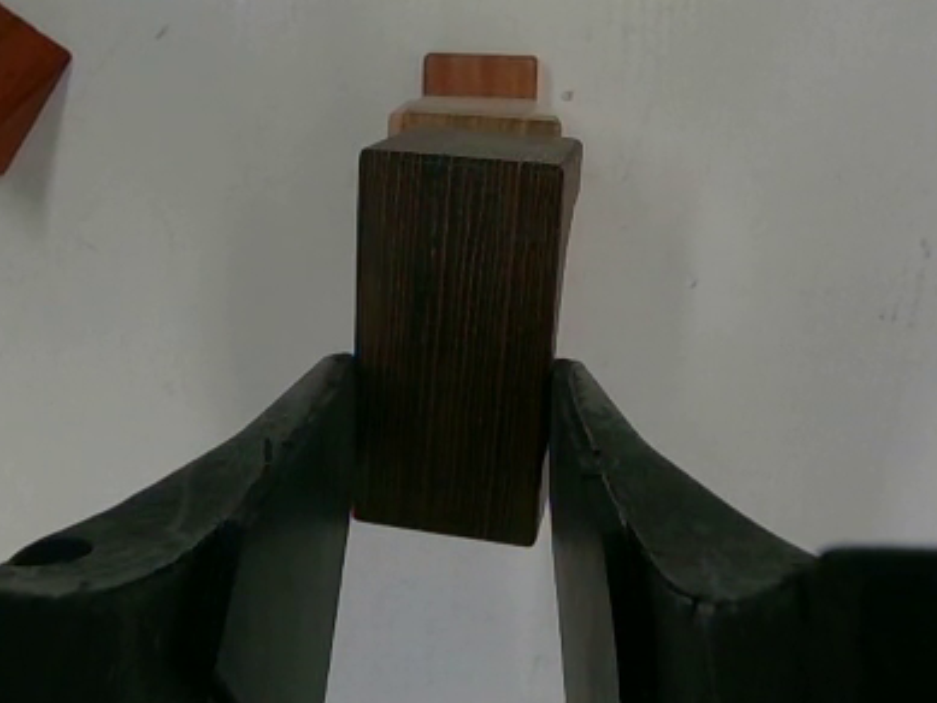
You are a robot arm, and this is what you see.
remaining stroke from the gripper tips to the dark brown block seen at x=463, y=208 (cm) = 1.3
